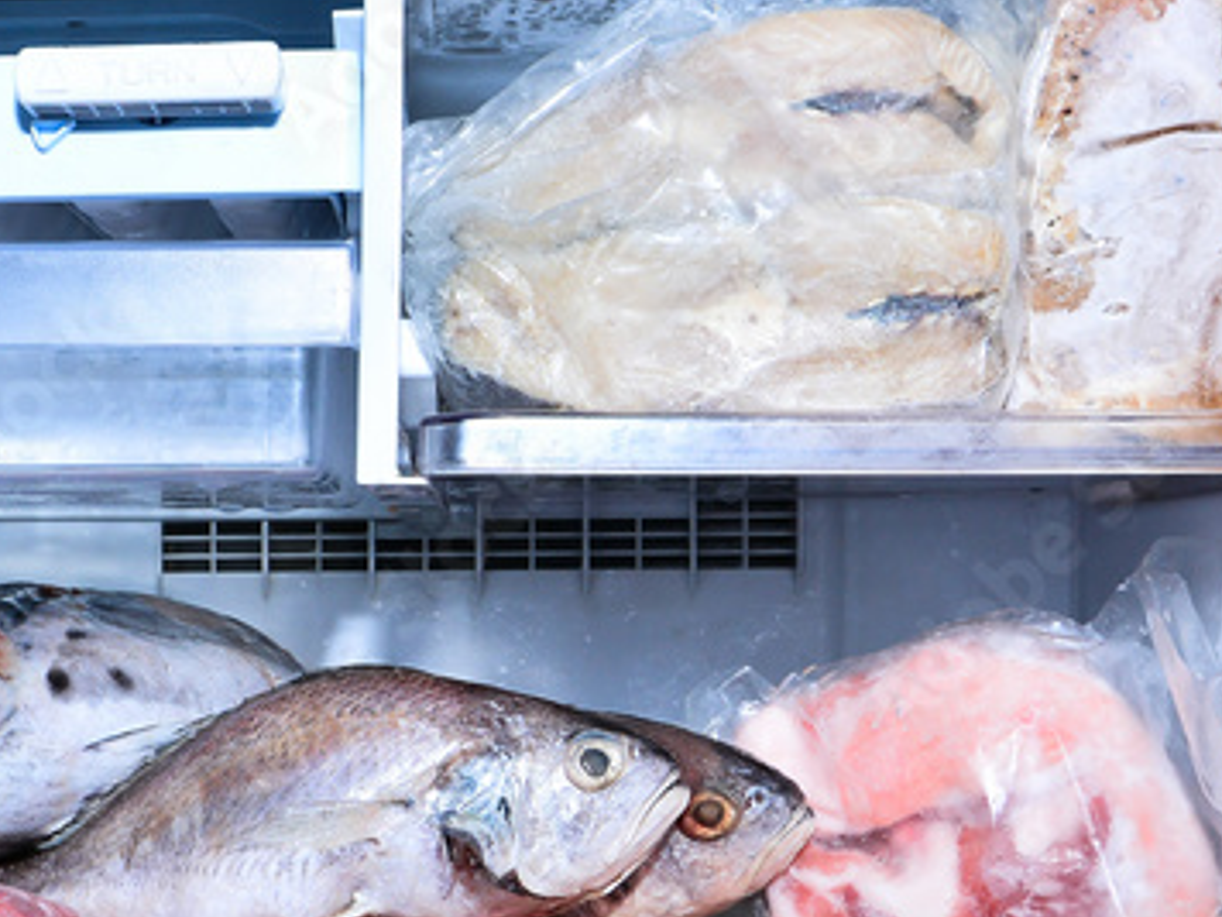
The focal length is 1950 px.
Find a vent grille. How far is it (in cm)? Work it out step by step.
Position in the image: (502, 537)
Edges: (159, 551), (798, 530)
Apparent size = √((798 − 159)² + (551 − 530)²) = 639 px
Real size ≈ 20.3 cm
Distance = focal length × real size ÷ apparent size = 1950 × 20.3 ÷ 639 = 61.9 cm
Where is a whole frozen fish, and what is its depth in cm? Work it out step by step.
Position in the image: (365, 825)
Edges: (1, 874), (681, 777)
Apparent size = √((681 − 1)² + (874 − 777)²) = 687 px
Real size ≈ 18.3 cm
Distance = focal length × real size ÷ apparent size = 1950 × 18.3 ÷ 687 = 51.9 cm
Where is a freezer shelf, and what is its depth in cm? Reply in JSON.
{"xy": [911, 444], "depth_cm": 47.4}
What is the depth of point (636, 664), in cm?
62.4
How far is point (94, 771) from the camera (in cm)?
54.9
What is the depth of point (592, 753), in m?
0.511
